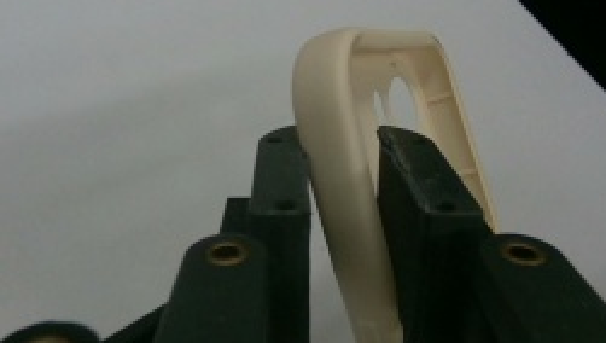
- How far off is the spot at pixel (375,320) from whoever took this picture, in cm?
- Its depth is about 9.7 cm.
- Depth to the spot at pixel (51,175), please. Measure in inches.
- 8.3 in from the camera.
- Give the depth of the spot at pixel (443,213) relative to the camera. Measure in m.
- Roughly 0.076 m from the viewpoint.
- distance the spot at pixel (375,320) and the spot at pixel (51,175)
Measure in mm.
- roughly 164 mm
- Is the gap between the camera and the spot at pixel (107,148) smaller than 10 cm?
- no
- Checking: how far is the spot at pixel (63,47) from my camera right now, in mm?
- Close to 244 mm.
